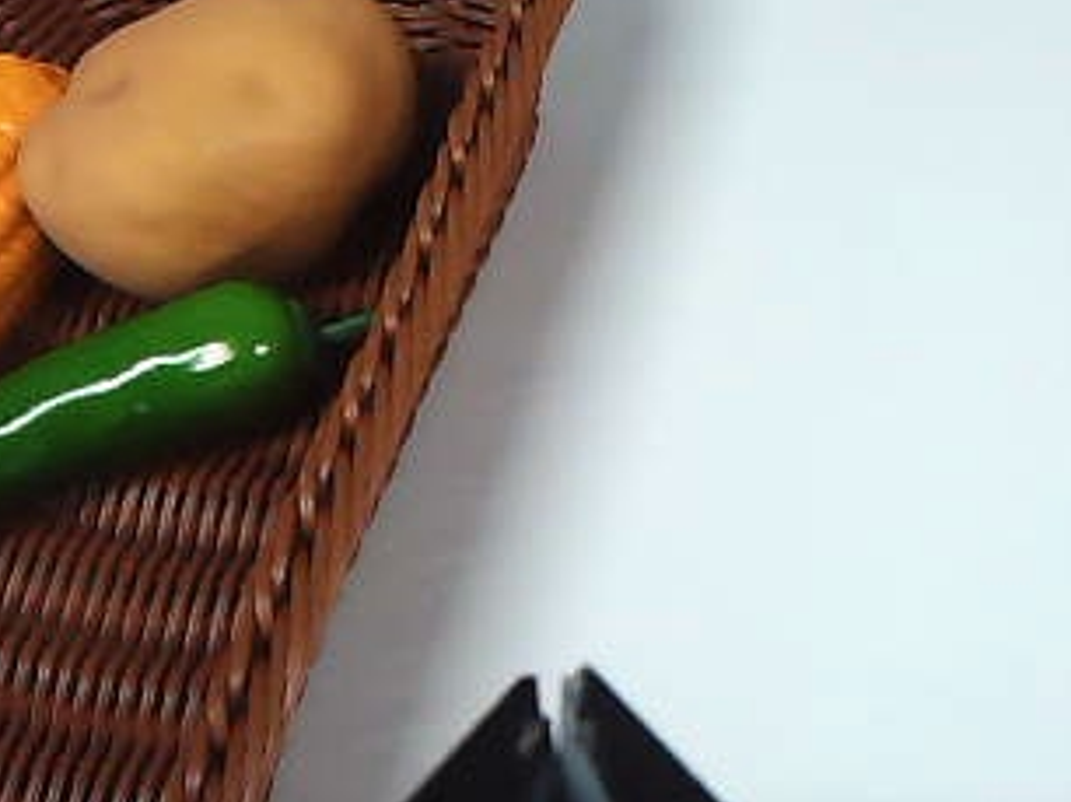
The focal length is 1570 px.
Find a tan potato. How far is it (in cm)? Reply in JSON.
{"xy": [225, 134], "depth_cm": 32.9}
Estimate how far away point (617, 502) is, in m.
0.338
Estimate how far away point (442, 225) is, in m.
0.306
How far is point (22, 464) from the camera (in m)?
0.332
